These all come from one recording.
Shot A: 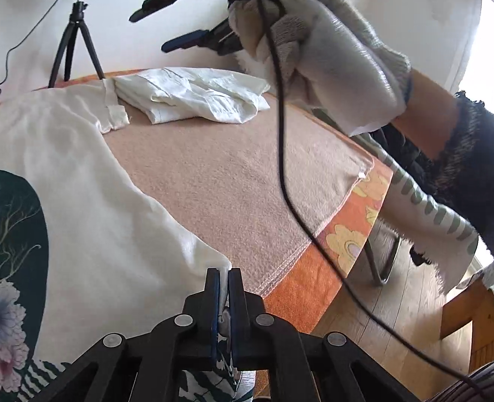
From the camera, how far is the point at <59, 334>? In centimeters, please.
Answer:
7.8 cm
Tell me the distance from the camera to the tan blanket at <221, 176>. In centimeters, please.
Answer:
22.6 cm
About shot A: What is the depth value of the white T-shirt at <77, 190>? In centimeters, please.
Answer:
15.0 cm
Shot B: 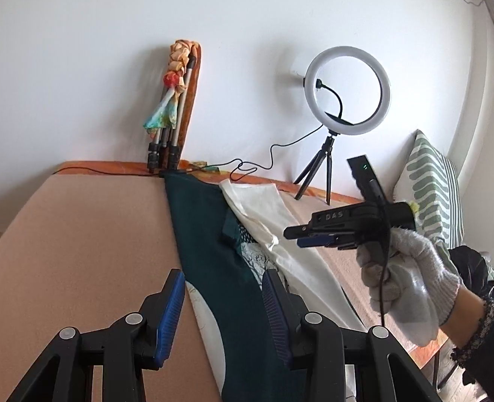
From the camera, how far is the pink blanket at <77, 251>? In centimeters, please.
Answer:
25.9 cm
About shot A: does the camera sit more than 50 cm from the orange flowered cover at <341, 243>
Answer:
No
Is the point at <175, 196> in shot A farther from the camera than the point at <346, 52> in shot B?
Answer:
No
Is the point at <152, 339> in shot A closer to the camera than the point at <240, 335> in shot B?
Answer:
Yes
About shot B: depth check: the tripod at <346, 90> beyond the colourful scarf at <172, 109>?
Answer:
Yes
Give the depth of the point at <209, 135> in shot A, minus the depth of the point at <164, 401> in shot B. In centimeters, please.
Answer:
14.3 cm
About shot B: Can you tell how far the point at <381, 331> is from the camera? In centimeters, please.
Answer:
6.4 cm
